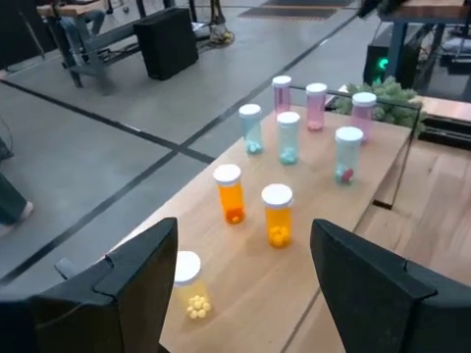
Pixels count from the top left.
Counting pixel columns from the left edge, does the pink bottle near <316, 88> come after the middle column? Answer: Yes.
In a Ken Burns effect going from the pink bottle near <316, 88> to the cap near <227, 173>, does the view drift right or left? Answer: Left.
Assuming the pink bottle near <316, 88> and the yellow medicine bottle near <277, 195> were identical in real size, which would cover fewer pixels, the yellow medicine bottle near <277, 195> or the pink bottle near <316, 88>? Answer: The pink bottle.
